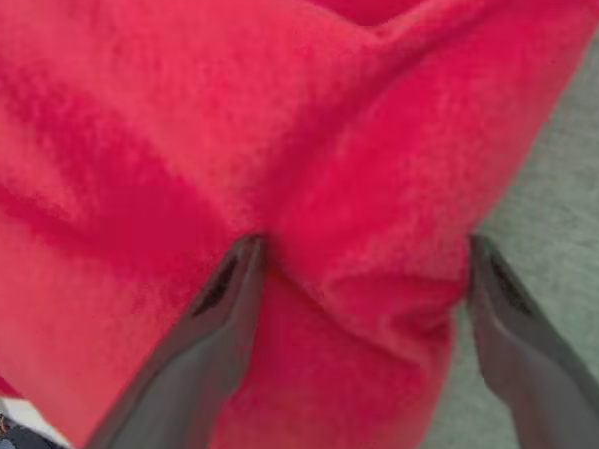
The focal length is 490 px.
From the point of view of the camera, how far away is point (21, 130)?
0.420 ft

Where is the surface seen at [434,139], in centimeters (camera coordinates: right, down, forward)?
(2.5, -1.6, 8.9)

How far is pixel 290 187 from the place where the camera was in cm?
10.5

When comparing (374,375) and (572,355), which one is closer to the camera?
(572,355)

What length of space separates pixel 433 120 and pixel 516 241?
0.031m

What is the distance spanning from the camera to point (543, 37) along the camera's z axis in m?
0.082

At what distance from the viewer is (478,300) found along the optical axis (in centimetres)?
8.9

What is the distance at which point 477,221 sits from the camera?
9.5 centimetres

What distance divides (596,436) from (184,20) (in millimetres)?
104

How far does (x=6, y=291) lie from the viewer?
0.132 metres

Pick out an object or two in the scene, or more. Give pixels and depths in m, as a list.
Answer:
- garment (66,65): 0.120 m

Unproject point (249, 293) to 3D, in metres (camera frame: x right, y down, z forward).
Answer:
(-0.009, 0.013, 0.094)

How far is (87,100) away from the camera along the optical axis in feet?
0.393

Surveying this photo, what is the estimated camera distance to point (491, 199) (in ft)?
0.302

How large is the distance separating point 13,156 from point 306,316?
0.085 metres

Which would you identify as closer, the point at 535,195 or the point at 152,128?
the point at 535,195

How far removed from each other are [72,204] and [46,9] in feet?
0.149

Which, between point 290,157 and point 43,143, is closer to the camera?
point 290,157
